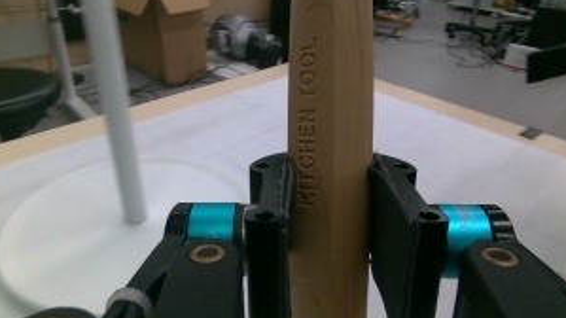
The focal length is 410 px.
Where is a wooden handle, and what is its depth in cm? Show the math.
Position in the image: (330, 148)
Opposite edges: (288, 149), (371, 149)
Span in the image = 371 - 288 = 83 px
True span: about 2.0 cm
Depth = focal length * true span / span in the image = 410 * 2.0 / 83 = 9.9 cm
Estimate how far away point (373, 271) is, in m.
0.10
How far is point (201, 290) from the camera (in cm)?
6.1
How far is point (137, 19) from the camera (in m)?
2.29
